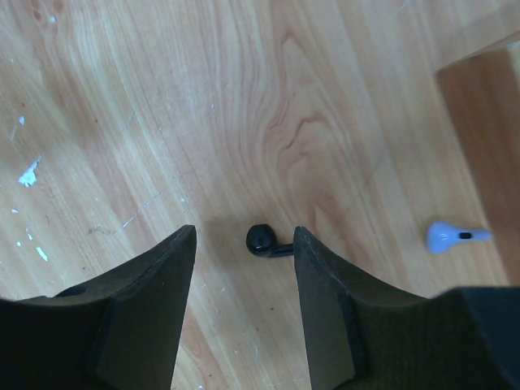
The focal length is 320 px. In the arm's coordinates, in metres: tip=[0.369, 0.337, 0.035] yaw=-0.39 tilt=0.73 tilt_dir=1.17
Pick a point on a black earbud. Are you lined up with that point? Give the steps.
Black earbud: pixel (262, 240)
Where the gripper would land, going straight down: (245, 226)
Error right in the image ≈ 0.009 m
Error up in the image ≈ -0.006 m
Image right, in the arm's axes = (cos(yaw), sin(yaw)) = (cos(-0.39), sin(-0.39)) = (0.925, -0.380)
Image up, in the arm's axes = (-sin(yaw), cos(yaw)) = (0.380, 0.925)
Move = error right × image right + error up × image up = 0.009 × (0.925, -0.380) + (-0.006) × (0.380, 0.925) = (0.006, -0.009) m
Goal = tip + move = (0.369, 0.337) + (0.006, -0.009) = (0.375, 0.328) m
Length of the move = √(0.006² + (-0.009)²) = 0.011 m
Lined up (within 0.02 m)? 0.011 < 0.02, so yes
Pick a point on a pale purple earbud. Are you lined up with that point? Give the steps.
Pale purple earbud: pixel (455, 236)
Where the gripper would land, going straight down: (245, 226)
Error right in the image ≈ 0.102 m
Error up in the image ≈ -0.001 m
Image right, in the arm's axes = (cos(yaw), sin(yaw)) = (cos(-0.39), sin(-0.39)) = (0.925, -0.380)
Image up, in the arm's axes = (-sin(yaw), cos(yaw)) = (0.380, 0.925)
Move = error right × image right + error up × image up = 0.102 × (0.925, -0.380) + (-0.001) × (0.380, 0.925) = (0.094, -0.040) m
Goal = tip + move = (0.369, 0.337) + (0.094, -0.040) = (0.463, 0.297) m
Length of the move = √(0.094² + (-0.040)²) = 0.102 m
Lined up (within 0.02 m)? 0.102 ≥ 0.02, so no
